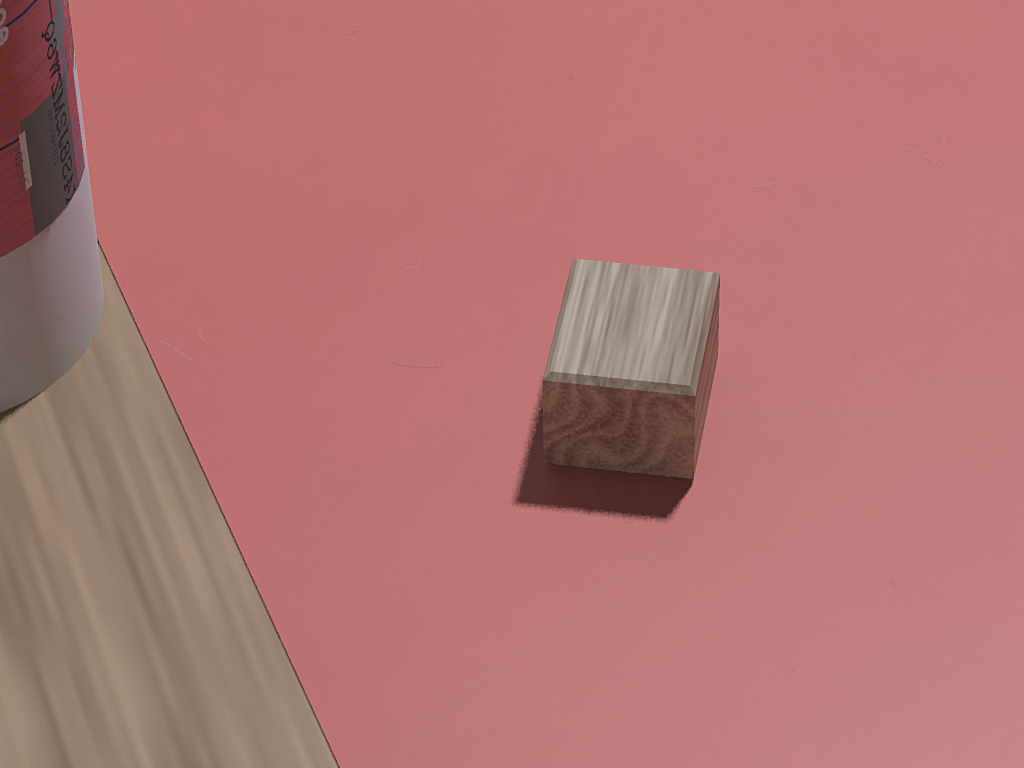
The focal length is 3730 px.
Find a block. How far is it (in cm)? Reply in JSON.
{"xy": [631, 368], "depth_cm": 74.3}
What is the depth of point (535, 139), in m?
0.839
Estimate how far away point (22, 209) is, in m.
0.748
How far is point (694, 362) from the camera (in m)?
0.744
